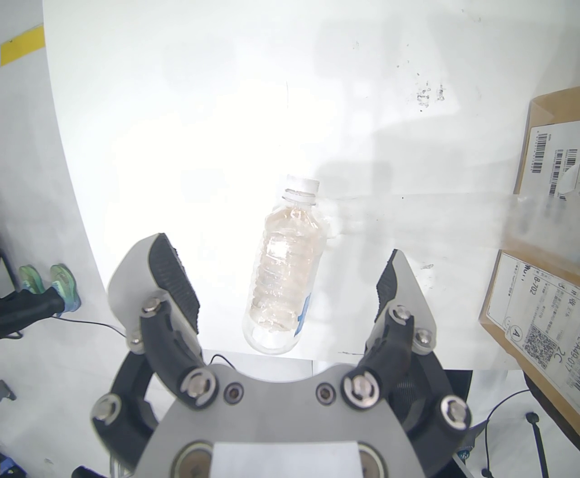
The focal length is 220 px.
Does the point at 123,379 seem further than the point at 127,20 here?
No

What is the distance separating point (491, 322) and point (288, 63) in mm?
333

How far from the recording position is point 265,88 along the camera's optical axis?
201mm

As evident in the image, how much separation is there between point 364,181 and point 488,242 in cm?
14.8

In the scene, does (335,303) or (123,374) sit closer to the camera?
(123,374)

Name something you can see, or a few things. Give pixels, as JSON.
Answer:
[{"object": "clear plastic bottle", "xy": [282, 280]}]

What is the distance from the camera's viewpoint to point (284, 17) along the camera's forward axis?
17.9 cm

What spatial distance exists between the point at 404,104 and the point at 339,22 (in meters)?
0.091

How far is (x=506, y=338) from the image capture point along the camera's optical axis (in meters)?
0.180

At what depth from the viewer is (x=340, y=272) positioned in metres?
0.251

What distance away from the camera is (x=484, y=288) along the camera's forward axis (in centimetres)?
23.2

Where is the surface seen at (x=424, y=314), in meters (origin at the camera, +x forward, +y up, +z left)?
(0.090, -0.031, -0.061)

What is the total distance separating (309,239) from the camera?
0.203m

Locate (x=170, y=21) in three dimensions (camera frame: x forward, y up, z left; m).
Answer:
(0.192, 0.214, 0.108)

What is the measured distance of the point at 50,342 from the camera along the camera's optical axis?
4.404 feet

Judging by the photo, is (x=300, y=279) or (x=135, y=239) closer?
(x=300, y=279)

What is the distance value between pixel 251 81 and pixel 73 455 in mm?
3748

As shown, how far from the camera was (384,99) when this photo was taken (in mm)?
190
